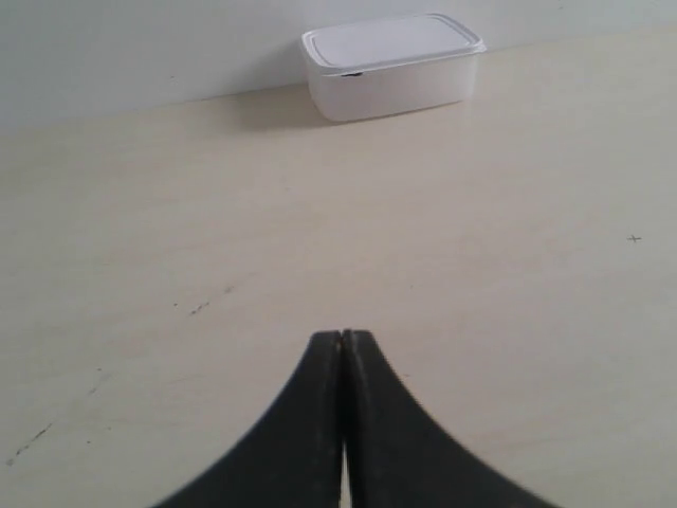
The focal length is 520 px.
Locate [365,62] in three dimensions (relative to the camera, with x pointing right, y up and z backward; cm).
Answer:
(2.9, 16.9, -52.7)

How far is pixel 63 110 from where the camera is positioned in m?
0.61

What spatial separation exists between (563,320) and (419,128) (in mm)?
277

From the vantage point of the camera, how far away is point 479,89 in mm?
615

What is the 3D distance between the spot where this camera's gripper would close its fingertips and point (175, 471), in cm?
20.0

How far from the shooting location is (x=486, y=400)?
11.55 inches

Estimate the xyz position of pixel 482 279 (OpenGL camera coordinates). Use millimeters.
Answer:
(103, -35, -368)

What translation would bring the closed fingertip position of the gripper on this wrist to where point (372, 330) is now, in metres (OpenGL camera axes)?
(0.022, -0.033, -0.219)

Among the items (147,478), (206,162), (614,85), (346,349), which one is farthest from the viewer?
(614,85)

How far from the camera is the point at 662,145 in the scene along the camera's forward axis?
1.619 ft

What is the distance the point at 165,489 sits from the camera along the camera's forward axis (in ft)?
0.88

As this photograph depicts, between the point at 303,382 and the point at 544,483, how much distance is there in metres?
0.22

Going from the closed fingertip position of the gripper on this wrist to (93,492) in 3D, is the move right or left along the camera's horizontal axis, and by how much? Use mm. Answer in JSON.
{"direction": "left", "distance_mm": 126}

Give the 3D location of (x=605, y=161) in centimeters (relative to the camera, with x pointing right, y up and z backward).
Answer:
(24.5, 6.3, -47.8)

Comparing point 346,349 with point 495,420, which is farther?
point 495,420

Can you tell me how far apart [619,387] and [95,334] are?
32.5 cm

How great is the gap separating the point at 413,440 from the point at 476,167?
0.44 meters

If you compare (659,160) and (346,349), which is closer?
(346,349)

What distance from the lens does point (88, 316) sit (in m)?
0.36

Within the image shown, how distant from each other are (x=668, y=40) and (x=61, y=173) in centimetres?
76.1

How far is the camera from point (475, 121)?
555 millimetres

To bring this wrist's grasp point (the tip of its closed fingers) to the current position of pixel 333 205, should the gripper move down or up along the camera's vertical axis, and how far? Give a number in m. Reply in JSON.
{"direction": "up", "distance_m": 0.053}

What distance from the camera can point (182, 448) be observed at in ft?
0.93

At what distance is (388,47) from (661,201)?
0.30 metres

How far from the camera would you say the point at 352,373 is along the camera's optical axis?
0.10 meters

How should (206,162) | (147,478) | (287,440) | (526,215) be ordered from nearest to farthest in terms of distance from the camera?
(287,440)
(147,478)
(526,215)
(206,162)

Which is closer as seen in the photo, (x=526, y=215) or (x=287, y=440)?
(x=287, y=440)
